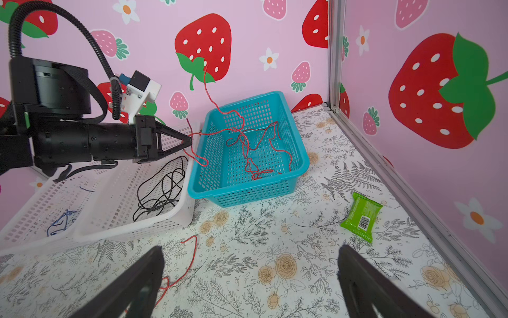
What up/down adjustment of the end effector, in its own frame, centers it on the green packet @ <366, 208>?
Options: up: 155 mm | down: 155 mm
down: 155 mm
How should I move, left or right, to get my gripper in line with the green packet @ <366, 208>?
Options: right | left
right
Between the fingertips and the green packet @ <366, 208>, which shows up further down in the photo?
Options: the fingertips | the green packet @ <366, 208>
the fingertips
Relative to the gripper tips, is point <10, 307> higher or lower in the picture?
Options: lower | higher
lower
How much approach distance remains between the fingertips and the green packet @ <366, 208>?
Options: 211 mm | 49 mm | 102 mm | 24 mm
211 mm
